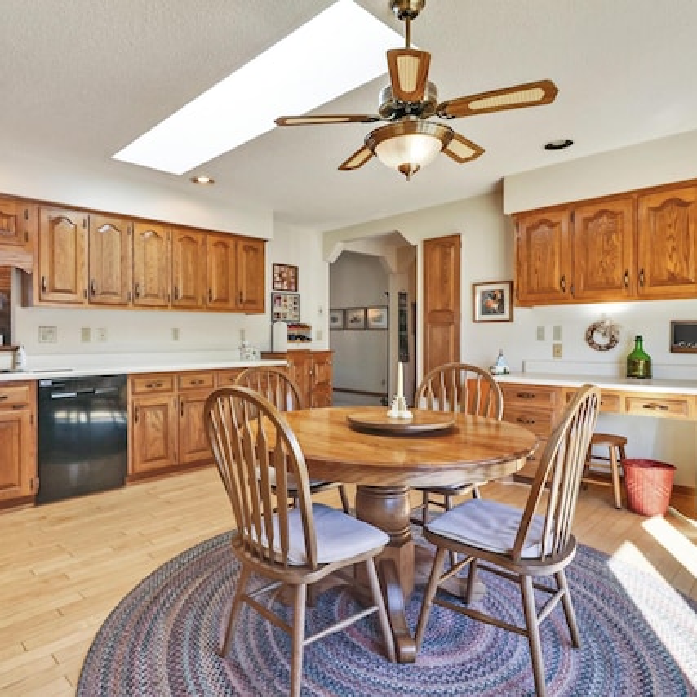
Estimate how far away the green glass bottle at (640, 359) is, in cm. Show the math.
Edges: (638, 334), (638, 379)
Actual size: about 32.2 cm
Size in the image = 379 - 334 = 45 px
Focal length: about 490 px
Distance = focal length * actual size / size in the image = 490 * 32.2 / 45 = 350.6 cm
